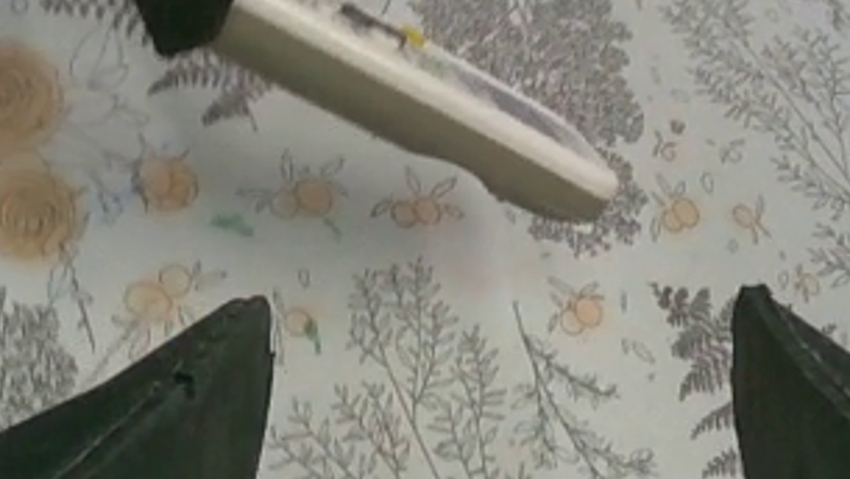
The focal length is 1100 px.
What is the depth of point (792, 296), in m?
0.385
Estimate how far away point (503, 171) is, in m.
0.264
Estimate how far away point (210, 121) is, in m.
0.341
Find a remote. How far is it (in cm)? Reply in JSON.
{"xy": [427, 93], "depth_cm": 25.0}
